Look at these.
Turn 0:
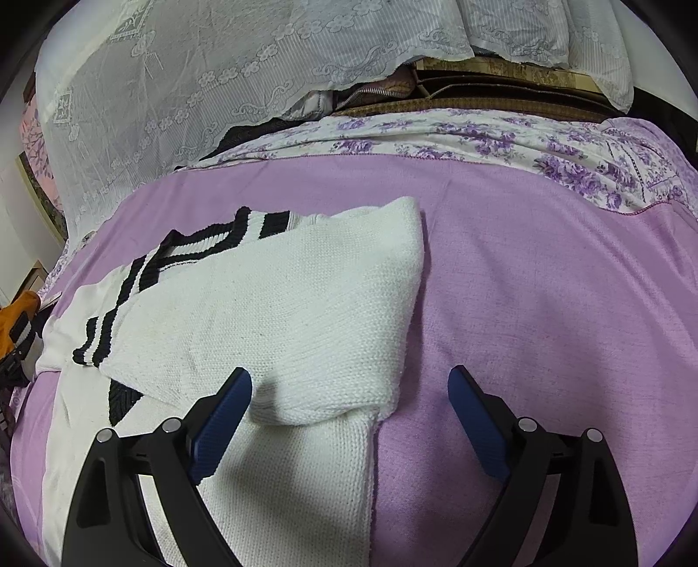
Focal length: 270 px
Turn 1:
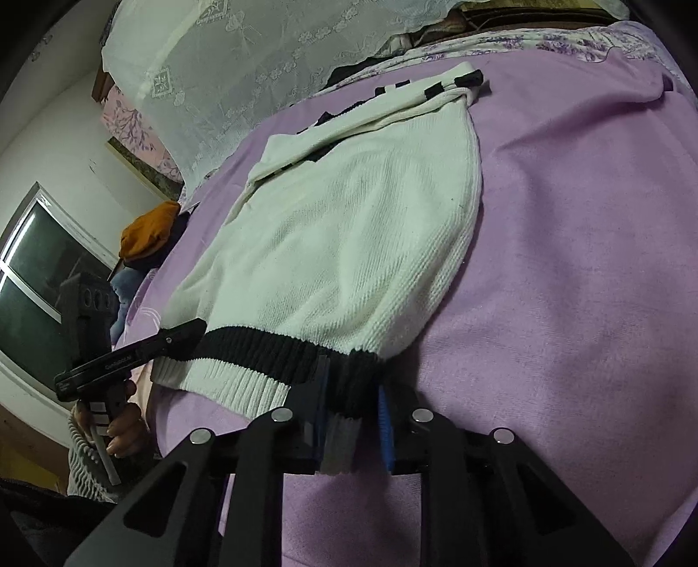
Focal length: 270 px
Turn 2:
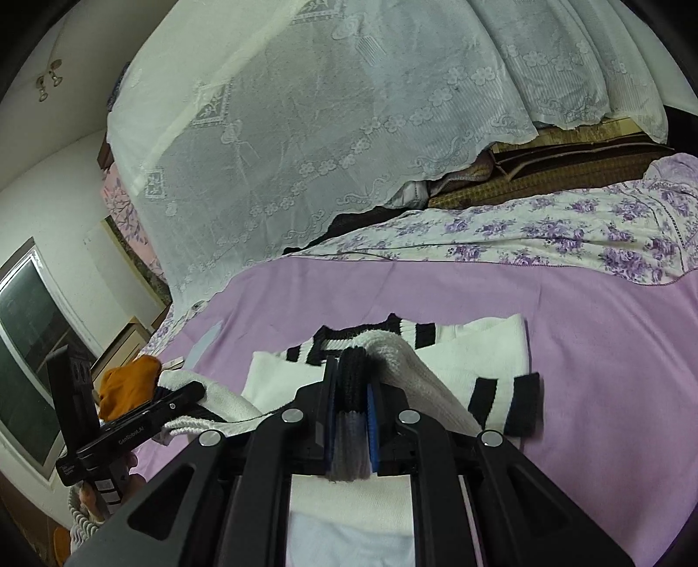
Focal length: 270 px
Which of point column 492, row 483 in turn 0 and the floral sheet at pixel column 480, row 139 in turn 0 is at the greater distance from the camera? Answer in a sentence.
Between point column 492, row 483 in turn 0 and the floral sheet at pixel column 480, row 139 in turn 0, the one lying at greater depth is the floral sheet at pixel column 480, row 139 in turn 0.
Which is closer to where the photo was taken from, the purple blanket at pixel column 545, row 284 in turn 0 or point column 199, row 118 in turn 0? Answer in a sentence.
Looking at the purple blanket at pixel column 545, row 284 in turn 0 and point column 199, row 118 in turn 0, what sits nearer the lens is the purple blanket at pixel column 545, row 284 in turn 0.
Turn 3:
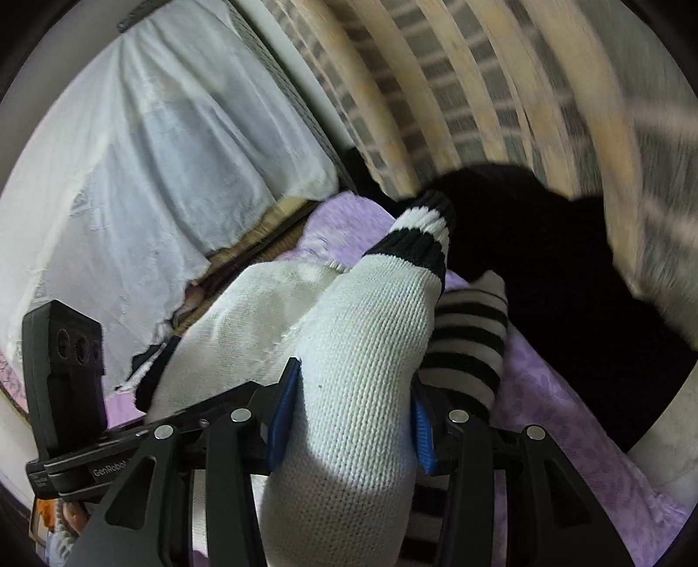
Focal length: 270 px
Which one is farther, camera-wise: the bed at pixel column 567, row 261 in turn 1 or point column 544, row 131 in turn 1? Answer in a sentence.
Of the two, the bed at pixel column 567, row 261 in turn 1 and point column 544, row 131 in turn 1, the farther is point column 544, row 131 in turn 1.
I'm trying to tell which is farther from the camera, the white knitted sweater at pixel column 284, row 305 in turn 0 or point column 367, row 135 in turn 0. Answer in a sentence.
Of the white knitted sweater at pixel column 284, row 305 in turn 0 and point column 367, row 135 in turn 0, the one with the larger depth is point column 367, row 135 in turn 0.
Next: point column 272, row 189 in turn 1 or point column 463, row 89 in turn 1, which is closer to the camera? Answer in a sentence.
Between point column 463, row 89 in turn 1 and point column 272, row 189 in turn 1, the nearer to the camera turns out to be point column 463, row 89 in turn 1.
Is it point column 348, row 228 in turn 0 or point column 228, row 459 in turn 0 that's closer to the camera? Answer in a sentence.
The nearer to the camera, of point column 348, row 228 in turn 0 and point column 228, row 459 in turn 0, is point column 228, row 459 in turn 0.
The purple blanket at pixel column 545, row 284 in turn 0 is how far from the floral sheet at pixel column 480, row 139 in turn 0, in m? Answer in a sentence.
Taking depth into account, the floral sheet at pixel column 480, row 139 in turn 0 and the purple blanket at pixel column 545, row 284 in turn 0 are 0.183 m apart.
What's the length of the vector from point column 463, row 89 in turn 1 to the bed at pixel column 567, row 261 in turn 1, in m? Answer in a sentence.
The bed at pixel column 567, row 261 in turn 1 lies at a distance from point column 463, row 89 in turn 1 of about 0.220 m.
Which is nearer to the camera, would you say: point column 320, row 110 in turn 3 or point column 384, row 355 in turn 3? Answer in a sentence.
Out of point column 320, row 110 in turn 3 and point column 384, row 355 in turn 3, closest to the camera is point column 384, row 355 in turn 3.
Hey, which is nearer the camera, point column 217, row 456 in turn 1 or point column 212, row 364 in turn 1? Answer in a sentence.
Weighing point column 217, row 456 in turn 1 against point column 212, row 364 in turn 1 for camera distance, the nearer is point column 217, row 456 in turn 1.
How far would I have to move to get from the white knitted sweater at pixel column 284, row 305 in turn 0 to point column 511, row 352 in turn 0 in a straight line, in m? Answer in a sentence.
The direct distance between the white knitted sweater at pixel column 284, row 305 in turn 0 and point column 511, row 352 in turn 0 works out to 0.117 m.
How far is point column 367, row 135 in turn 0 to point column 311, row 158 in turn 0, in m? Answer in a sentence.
The distance of point column 367, row 135 in turn 0 from point column 311, row 158 in turn 0 is about 0.074 m.
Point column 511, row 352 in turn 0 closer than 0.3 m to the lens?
yes
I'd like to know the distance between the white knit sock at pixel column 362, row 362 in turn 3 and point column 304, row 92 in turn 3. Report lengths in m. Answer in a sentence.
The white knit sock at pixel column 362, row 362 in turn 3 and point column 304, row 92 in turn 3 are 0.837 m apart.
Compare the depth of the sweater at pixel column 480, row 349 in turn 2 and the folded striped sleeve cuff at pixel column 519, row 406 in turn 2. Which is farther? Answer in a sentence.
Given the sweater at pixel column 480, row 349 in turn 2 and the folded striped sleeve cuff at pixel column 519, row 406 in turn 2, the farther one from the lens is the sweater.
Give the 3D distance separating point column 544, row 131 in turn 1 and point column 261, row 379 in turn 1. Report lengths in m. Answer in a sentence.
The 3D distance between point column 544, row 131 in turn 1 and point column 261, row 379 in turn 1 comes to 0.228 m.
